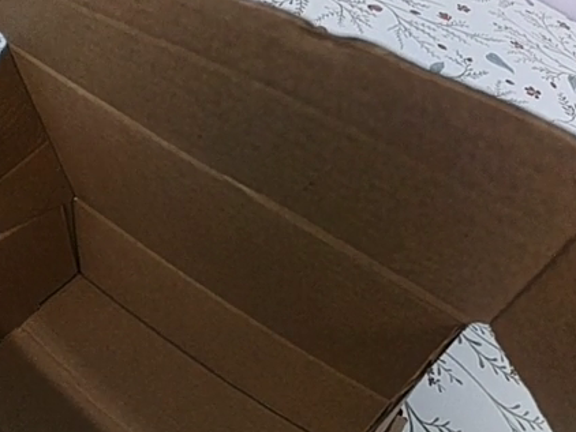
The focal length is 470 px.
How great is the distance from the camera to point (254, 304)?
0.150 meters

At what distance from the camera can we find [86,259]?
0.702 ft

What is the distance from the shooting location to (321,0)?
420mm

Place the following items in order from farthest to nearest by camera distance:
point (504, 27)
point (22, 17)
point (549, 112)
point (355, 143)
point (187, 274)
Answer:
point (504, 27), point (549, 112), point (187, 274), point (22, 17), point (355, 143)

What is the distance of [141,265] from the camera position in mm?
185

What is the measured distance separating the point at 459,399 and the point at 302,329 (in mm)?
118

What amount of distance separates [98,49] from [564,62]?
0.470 m

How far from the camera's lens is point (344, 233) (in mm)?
99

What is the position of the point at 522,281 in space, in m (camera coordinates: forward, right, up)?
(0.077, 0.042, -0.012)

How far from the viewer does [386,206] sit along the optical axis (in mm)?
85

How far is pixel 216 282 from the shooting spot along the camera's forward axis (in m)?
0.156

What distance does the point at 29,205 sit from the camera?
17.5 cm

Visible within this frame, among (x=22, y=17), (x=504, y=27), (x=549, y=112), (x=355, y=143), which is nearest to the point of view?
(x=355, y=143)

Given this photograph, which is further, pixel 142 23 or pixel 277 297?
pixel 277 297

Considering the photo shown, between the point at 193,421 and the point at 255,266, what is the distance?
10.2cm

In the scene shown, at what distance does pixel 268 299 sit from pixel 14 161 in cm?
11.2

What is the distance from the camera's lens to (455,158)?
6.9 cm

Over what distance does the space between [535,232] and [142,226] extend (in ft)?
0.435

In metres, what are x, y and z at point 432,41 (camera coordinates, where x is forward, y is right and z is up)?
(0.395, 0.129, 0.163)

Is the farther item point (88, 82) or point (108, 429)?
point (108, 429)

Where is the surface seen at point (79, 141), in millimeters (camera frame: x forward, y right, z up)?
(147, -71, 26)

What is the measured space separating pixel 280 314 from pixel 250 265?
22mm
